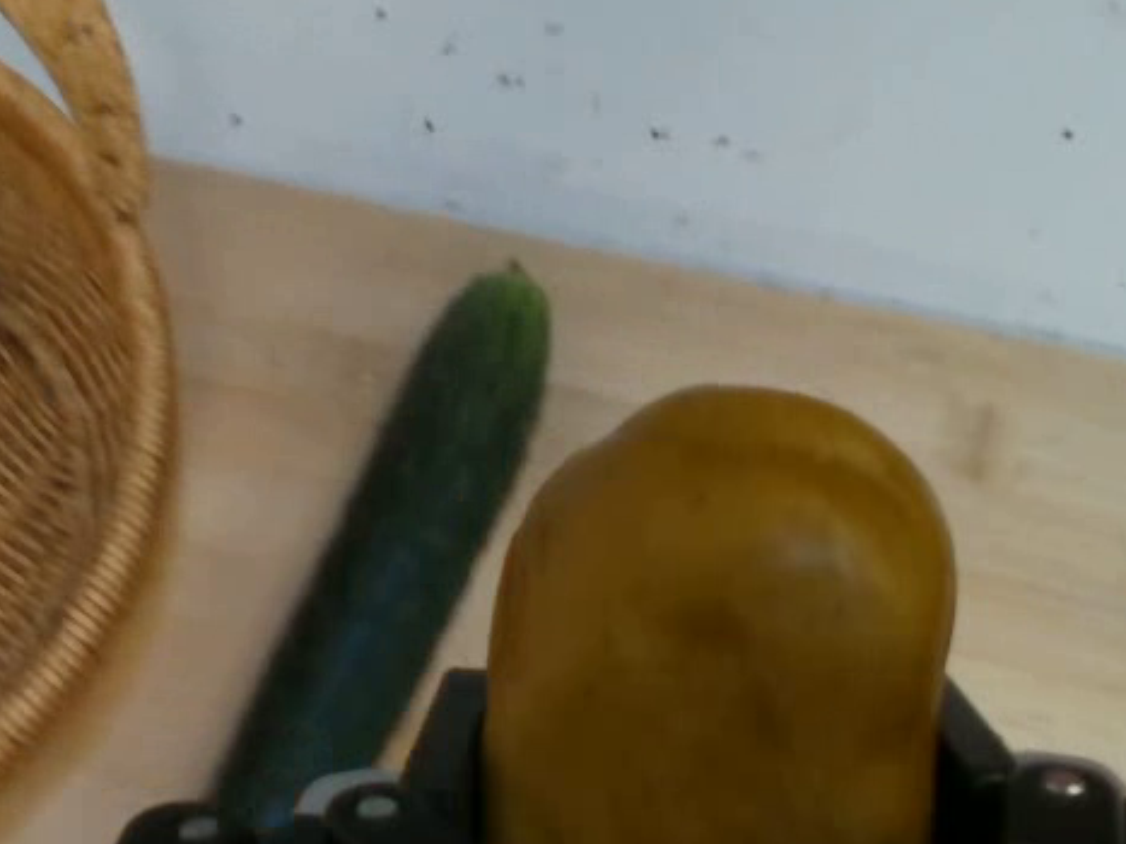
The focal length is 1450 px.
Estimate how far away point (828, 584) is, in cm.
14.4
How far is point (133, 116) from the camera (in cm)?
35.6
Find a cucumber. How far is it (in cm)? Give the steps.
Location: (370, 618)
Opposite edges: (340, 524), (464, 583)
Span in the image = √((464 - 340)² + (583 - 524)²) = 137 px
Physical span ≈ 3.6 cm
Depth = focal length · physical span / span in the image = 1450 · 3.6 / 137 = 38.1 cm
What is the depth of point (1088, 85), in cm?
45.1
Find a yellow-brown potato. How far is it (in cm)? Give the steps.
Location: (729, 594)
Opposite edges: (489, 652), (938, 697)
Span in the image = √((938 - 489)² + (697 - 652)²) = 451 px
Physical span ≈ 4.7 cm
Depth = focal length · physical span / span in the image = 1450 · 4.7 / 451 = 15.1 cm
